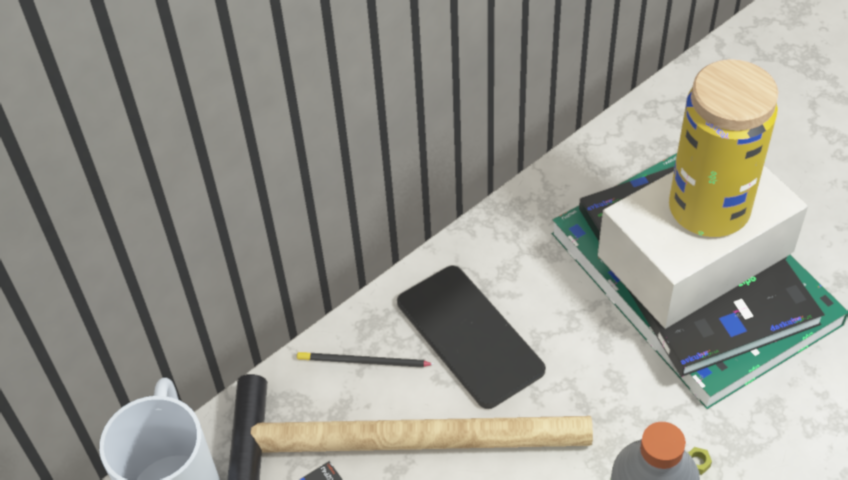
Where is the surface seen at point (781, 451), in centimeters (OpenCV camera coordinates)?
(29.9, 17.7, 107.9)

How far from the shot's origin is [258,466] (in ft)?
3.506

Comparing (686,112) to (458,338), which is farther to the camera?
(458,338)

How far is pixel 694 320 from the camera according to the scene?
1.116 m

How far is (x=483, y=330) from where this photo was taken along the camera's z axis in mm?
1154

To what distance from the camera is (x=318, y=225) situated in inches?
53.85

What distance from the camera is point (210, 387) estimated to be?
4.633 ft

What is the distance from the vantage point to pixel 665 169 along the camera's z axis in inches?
48.03

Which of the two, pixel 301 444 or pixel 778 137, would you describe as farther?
pixel 778 137

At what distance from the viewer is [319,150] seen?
1288mm

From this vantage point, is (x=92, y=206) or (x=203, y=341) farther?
(x=203, y=341)

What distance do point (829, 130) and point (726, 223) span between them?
0.293 meters

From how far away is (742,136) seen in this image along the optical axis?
0.981 m

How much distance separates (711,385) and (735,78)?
0.268m

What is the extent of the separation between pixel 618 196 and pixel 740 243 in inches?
6.06

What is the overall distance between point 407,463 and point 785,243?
0.382 meters

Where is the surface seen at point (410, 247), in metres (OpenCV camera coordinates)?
(-0.016, 0.009, 1.532)

